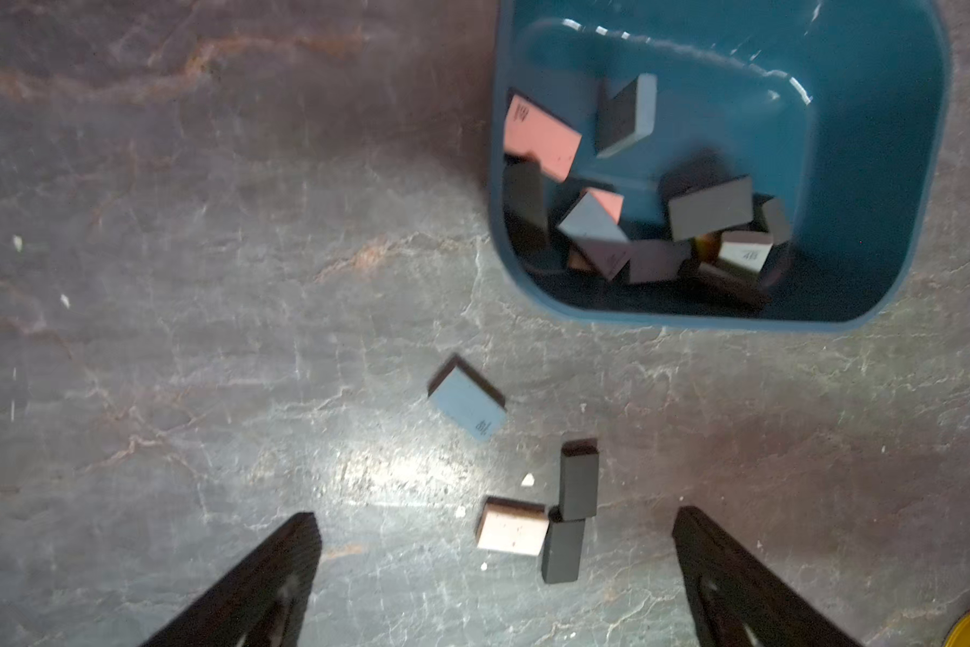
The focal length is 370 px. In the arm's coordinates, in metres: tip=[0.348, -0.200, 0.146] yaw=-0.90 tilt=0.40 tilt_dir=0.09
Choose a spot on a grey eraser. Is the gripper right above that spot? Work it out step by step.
Grey eraser: at (627, 111)
Where the gripper would land: (448, 383)
Gap right in the picture ~ 0.089 m
Gap up in the picture ~ 0.136 m
Picture right, in the arm's axes = (cos(yaw), sin(yaw)) = (cos(-0.90), sin(-0.90)) = (0.622, -0.783)
Picture up, in the arm's axes = (-sin(yaw), cos(yaw)) = (0.783, 0.622)
Move = gap right * picture right + gap up * picture up = 0.089 * (0.622, -0.783) + 0.136 * (0.783, 0.622) = (0.162, 0.015) m
Goal = tip + move = (0.348, -0.200) + (0.162, 0.015) = (0.510, -0.185) m
Length of the move = sqrt(0.162**2 + 0.015**2) = 0.163 m
Lined up (within 0.02 m)? 0.163 >= 0.02, so no
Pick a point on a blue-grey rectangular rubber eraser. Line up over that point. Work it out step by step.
Blue-grey rectangular rubber eraser: at (458, 397)
Where the gripper would land: (448, 383)
Gap right in the picture ~ 0.006 m
Gap up in the picture ~ -0.009 m
Picture right, in the arm's axes = (cos(yaw), sin(yaw)) = (cos(-0.90), sin(-0.90)) = (0.622, -0.783)
Picture up, in the arm's axes = (-sin(yaw), cos(yaw)) = (0.783, 0.622)
Move = gap right * picture right + gap up * picture up = 0.006 * (0.622, -0.783) + (-0.009) * (0.783, 0.622) = (-0.003, -0.010) m
Goal = tip + move = (0.348, -0.200) + (-0.003, -0.010) = (0.345, -0.210) m
Length of the move = sqrt((-0.003)**2 + (-0.010)**2) = 0.010 m
Already lined up (within 0.02 m)? 0.010 < 0.02, so yes
